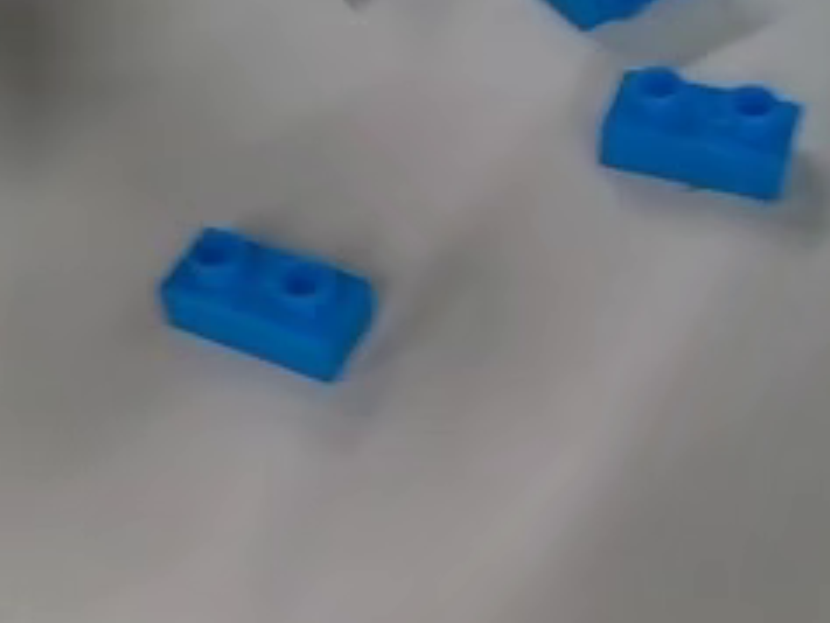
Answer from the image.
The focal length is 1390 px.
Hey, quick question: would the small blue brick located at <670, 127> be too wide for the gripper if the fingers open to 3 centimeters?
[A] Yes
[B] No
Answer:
[B] No
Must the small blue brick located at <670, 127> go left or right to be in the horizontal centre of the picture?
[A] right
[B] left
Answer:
[B] left
